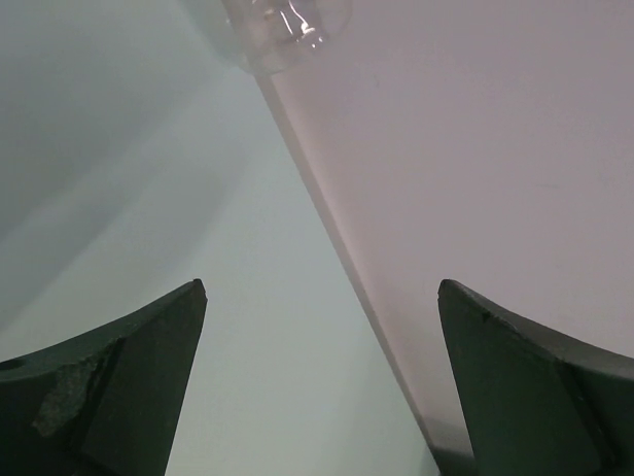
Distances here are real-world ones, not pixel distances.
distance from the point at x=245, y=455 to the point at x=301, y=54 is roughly 25.9 centimetres
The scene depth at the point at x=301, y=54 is 26.3 centimetres.
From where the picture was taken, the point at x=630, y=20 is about 18.9 centimetres away.
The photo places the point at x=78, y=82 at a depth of 15.9 centimetres.
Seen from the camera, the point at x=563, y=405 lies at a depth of 6.6 centimetres.
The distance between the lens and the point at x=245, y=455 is 25.0 centimetres.
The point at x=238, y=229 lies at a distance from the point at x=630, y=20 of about 22.6 centimetres.
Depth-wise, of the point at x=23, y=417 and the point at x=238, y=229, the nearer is the point at x=23, y=417.
